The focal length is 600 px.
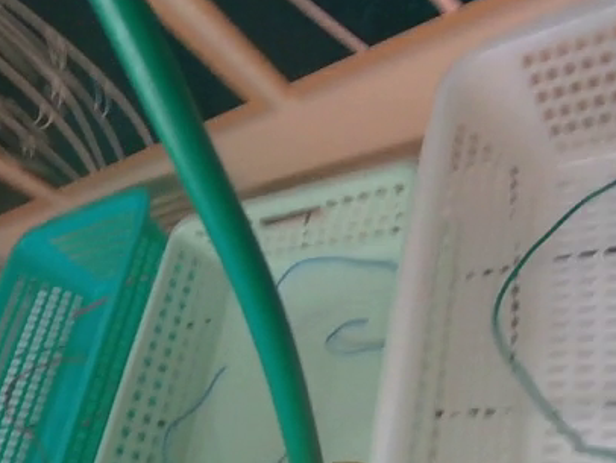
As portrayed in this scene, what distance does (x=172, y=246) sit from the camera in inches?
21.23

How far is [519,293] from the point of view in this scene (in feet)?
1.253

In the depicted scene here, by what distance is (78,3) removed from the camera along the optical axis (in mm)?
455

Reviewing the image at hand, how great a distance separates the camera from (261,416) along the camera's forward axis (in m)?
0.480

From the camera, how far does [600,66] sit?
36.1 cm

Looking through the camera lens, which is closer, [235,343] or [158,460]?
[158,460]

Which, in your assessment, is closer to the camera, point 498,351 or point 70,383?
point 498,351

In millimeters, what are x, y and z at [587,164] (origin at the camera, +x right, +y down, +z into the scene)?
(189, -45, 403)

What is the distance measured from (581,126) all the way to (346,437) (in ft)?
0.873

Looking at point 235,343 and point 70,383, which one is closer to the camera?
point 235,343

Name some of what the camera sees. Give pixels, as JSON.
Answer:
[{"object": "green cable", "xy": [214, 208]}]

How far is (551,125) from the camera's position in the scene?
1.308ft

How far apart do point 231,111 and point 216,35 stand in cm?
8.2

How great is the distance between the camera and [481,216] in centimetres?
40.0

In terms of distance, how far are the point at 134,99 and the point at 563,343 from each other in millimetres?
402

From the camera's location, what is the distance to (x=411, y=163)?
402 mm

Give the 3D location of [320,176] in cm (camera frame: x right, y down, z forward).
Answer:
(1.3, -5.2, 58.1)
